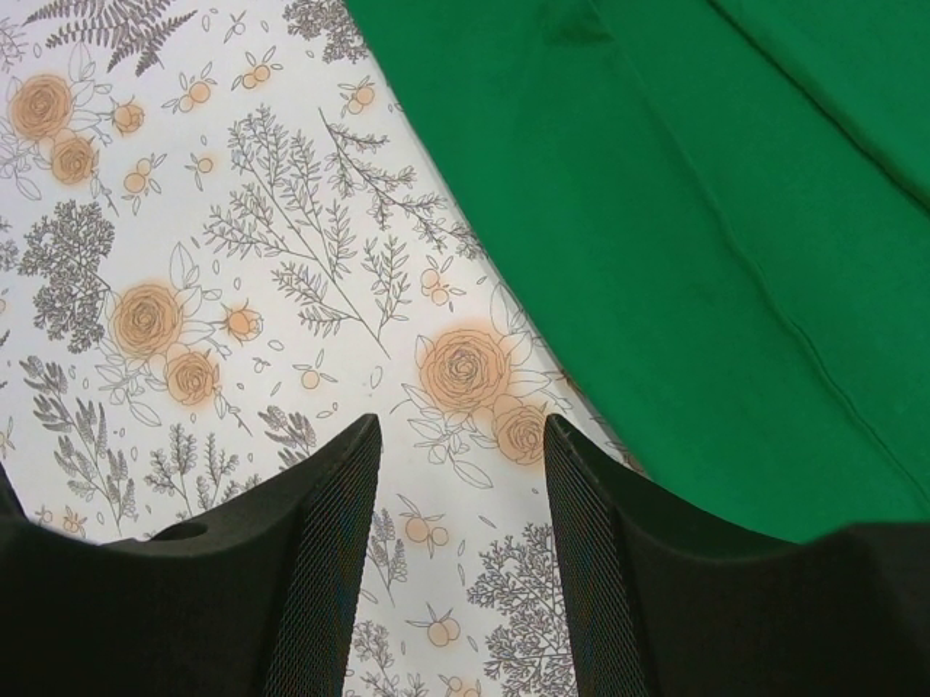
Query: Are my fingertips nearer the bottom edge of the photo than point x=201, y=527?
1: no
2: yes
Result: 1
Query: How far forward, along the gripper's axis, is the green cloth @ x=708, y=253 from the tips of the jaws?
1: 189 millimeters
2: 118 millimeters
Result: 2
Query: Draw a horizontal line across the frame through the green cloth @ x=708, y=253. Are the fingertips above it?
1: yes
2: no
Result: 2
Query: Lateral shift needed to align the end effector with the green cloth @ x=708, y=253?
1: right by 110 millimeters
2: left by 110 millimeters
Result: 1
